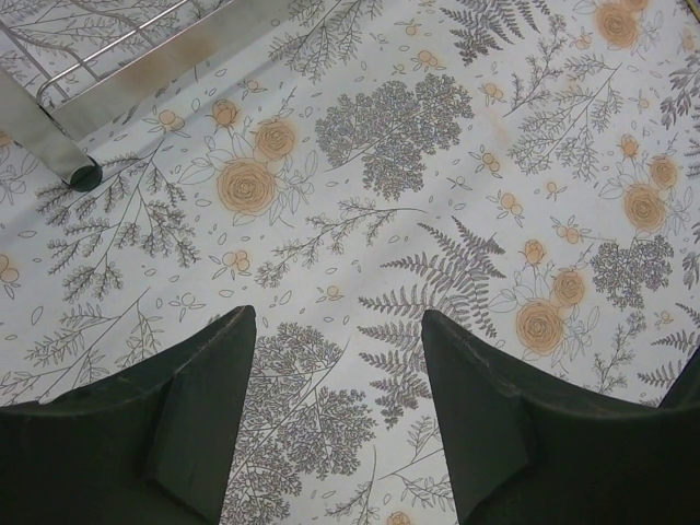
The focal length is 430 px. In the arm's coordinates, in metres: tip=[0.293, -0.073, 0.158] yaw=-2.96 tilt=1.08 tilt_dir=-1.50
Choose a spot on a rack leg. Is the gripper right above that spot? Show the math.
Rack leg: pixel (25, 120)
Going straight down, the gripper lands at: (298, 333)
Error right in the picture ≈ -0.140 m
Error up in the picture ≈ 0.096 m
Picture right, in the arm's axes = (cos(yaw), sin(yaw)) = (cos(-2.96), sin(-2.96)) = (-0.984, -0.181)
Picture up, in the arm's axes = (-sin(yaw), cos(yaw)) = (0.181, -0.984)
Move = error right × picture right + error up × picture up = -0.140 × (-0.984, -0.181) + 0.096 × (0.181, -0.984) = (0.155, -0.069) m
New position = tip + move = (0.293, -0.073) + (0.155, -0.069) = (0.448, -0.142) m
Distance to move = √(0.155² + (-0.069)²) = 0.170 m
Lined up (within 0.02 m)? 0.170 ≥ 0.02, so no
